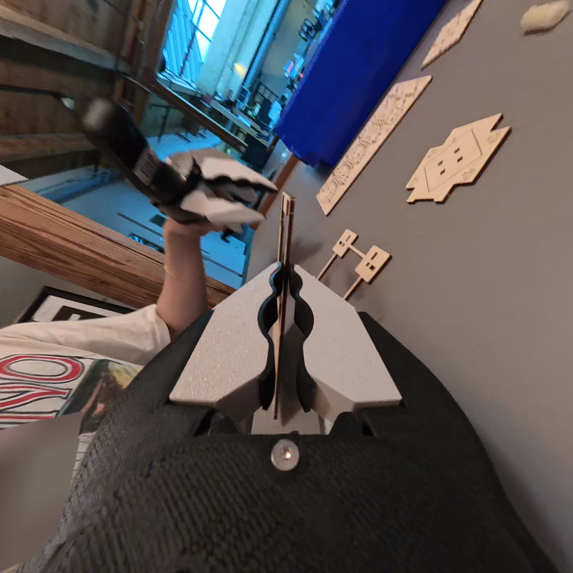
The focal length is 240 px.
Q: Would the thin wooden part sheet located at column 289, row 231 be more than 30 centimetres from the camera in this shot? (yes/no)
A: no
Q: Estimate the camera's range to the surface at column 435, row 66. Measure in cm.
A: 24.8 centimetres
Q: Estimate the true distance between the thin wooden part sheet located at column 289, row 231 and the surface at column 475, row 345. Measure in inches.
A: 4.0 inches
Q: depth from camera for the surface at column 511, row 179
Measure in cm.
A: 12.4 centimetres
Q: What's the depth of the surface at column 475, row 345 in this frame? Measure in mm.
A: 104 millimetres
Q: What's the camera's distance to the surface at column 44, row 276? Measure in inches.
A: 111.9 inches
